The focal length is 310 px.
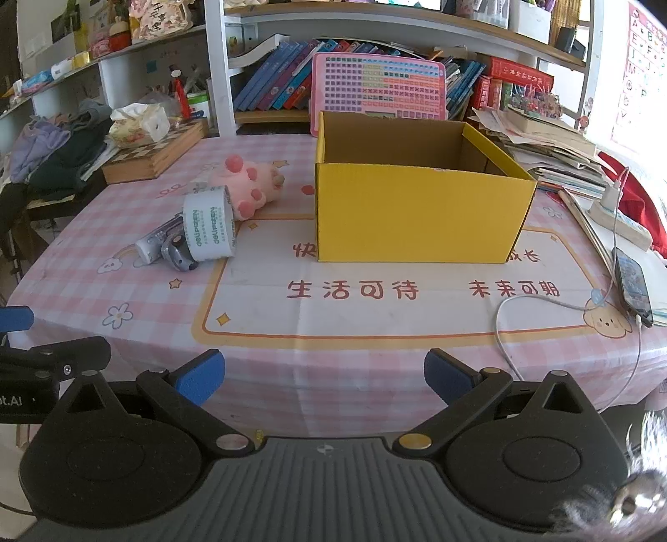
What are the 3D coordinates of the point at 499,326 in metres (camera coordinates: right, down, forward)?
(0.182, 0.050, 0.281)

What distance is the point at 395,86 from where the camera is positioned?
612 millimetres

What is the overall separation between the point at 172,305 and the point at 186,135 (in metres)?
0.52

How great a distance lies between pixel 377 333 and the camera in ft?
0.92

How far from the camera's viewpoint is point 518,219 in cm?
30.4

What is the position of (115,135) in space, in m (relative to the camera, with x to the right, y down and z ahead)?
(-0.464, -0.317, 0.526)

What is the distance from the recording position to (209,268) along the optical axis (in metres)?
0.35

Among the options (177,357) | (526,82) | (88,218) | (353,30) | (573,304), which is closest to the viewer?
(177,357)

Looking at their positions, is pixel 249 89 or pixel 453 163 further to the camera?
pixel 249 89

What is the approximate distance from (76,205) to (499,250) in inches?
30.74

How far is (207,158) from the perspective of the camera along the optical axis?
60.3 centimetres

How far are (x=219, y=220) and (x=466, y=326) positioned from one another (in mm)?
270

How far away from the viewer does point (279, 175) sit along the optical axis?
412 millimetres

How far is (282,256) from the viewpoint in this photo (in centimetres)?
35.9

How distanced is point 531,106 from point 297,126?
0.65m

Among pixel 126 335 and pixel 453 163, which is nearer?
pixel 126 335

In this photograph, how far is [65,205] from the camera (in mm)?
507

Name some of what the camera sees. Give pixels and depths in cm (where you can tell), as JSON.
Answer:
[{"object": "white cable", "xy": [496, 330]}, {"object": "pink plush toy", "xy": [250, 184], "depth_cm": 37.7}, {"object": "white tape roll", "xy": [211, 228], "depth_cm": 30.3}, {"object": "phone", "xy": [632, 279]}, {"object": "open yellow cardboard box", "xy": [417, 213], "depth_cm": 30.3}, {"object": "small grey toy car", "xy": [177, 253], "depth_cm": 31.8}]
